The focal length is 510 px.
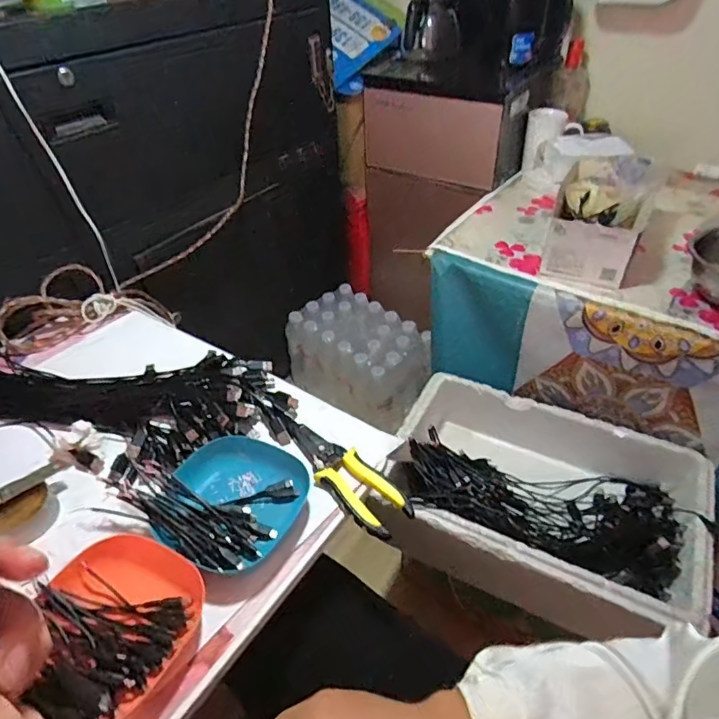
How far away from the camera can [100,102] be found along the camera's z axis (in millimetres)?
747

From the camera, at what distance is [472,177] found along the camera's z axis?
3.358 feet

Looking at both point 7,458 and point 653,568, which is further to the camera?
point 653,568

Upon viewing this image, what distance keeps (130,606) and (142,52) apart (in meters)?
0.77

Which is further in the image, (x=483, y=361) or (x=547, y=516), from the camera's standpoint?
(x=483, y=361)

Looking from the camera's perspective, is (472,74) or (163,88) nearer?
(163,88)

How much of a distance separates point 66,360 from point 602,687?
0.71 meters

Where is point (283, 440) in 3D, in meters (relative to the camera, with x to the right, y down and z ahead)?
(-0.088, 0.094, 0.584)

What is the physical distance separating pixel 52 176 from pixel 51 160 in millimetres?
23

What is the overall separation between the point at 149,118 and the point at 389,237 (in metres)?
0.55

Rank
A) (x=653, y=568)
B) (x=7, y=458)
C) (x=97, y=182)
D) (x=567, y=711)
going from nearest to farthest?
(x=567, y=711), (x=7, y=458), (x=653, y=568), (x=97, y=182)

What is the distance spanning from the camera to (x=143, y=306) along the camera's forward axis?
80.9 cm

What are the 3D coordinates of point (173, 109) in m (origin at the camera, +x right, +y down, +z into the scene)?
(-0.307, -0.413, 0.835)

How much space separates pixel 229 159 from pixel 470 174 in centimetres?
47.4

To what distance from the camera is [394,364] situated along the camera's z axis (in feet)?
3.58

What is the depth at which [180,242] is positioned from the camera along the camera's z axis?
90.8 centimetres

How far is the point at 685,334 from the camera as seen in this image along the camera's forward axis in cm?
67.8

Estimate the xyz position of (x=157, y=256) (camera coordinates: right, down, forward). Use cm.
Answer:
(-35.1, -17.9, 88.0)

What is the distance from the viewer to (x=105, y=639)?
16.24 inches

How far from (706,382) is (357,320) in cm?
72.8

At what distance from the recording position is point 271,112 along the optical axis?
1058mm

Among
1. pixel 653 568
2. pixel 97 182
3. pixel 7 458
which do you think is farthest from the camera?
pixel 97 182

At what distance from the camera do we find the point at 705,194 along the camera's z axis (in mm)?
968
